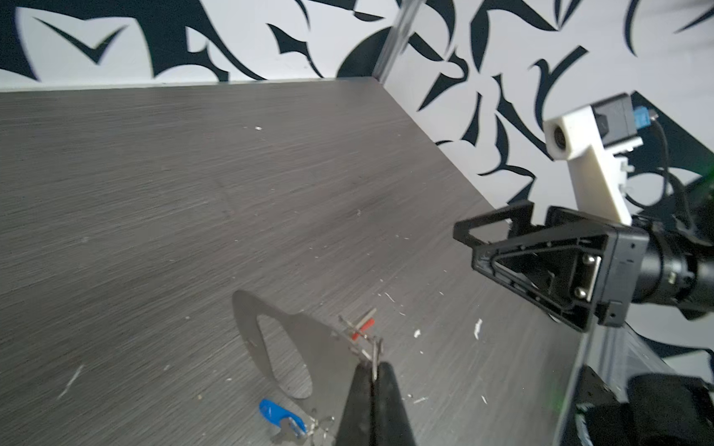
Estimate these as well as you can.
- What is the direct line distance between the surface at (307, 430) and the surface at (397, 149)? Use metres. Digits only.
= 0.494
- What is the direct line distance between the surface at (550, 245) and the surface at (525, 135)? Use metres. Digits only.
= 0.519
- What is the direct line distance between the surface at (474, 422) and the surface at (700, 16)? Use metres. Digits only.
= 0.630
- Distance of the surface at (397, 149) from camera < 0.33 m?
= nope
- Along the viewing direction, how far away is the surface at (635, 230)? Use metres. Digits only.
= 0.165
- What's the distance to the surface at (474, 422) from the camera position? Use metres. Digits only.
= 0.335
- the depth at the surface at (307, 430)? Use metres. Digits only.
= 0.271
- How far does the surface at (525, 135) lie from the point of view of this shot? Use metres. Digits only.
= 0.594
